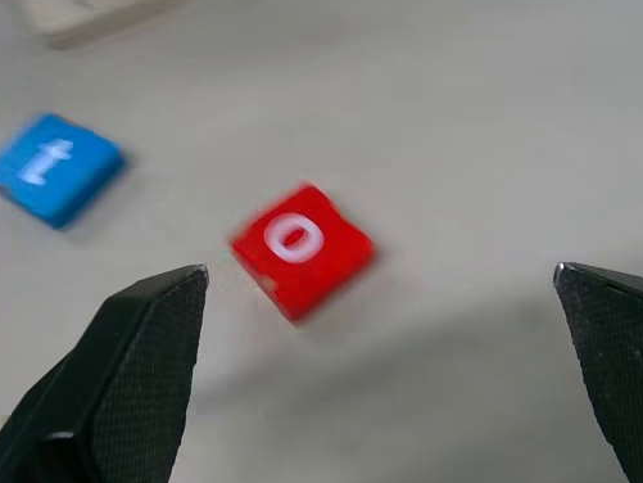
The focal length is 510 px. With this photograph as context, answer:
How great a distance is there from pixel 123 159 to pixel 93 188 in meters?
0.013

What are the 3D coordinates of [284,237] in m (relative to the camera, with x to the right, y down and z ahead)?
(-0.010, -0.001, 0.141)

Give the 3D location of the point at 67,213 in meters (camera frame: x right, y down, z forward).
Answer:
(-0.074, -0.008, 0.150)

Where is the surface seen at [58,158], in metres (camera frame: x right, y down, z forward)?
(-0.080, -0.025, 0.155)

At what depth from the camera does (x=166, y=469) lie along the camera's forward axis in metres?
0.078

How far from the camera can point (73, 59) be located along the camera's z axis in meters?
0.189

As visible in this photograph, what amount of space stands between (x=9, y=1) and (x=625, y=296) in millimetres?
241

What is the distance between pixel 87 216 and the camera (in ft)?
0.511

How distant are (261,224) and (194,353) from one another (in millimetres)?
55

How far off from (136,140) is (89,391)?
0.406 ft

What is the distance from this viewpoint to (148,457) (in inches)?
2.80

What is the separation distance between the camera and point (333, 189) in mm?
158

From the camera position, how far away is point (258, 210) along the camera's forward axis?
15.6cm

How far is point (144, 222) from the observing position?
0.506ft

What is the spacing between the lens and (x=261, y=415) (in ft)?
0.392

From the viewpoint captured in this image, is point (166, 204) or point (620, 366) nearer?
point (620, 366)

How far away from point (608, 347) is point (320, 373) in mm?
69

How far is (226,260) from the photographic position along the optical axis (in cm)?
14.8

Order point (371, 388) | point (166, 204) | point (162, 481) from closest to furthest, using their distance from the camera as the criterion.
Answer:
point (162, 481)
point (371, 388)
point (166, 204)

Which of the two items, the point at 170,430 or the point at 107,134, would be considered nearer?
the point at 170,430

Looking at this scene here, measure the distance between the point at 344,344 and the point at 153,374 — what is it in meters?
0.068

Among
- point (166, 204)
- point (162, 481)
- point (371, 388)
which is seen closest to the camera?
point (162, 481)
